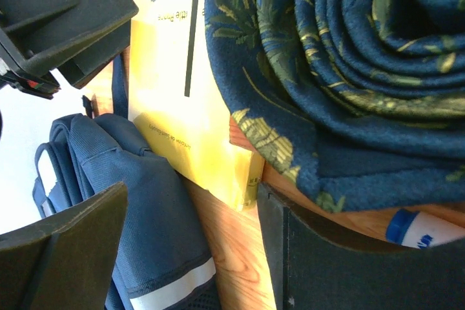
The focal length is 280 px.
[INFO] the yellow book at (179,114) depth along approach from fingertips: 4.9 centimeters.
